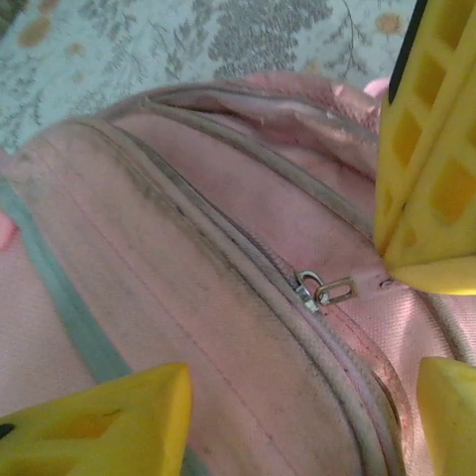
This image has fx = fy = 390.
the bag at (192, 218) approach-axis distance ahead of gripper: 48 mm
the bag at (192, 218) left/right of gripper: Left
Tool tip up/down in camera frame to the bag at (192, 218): Up
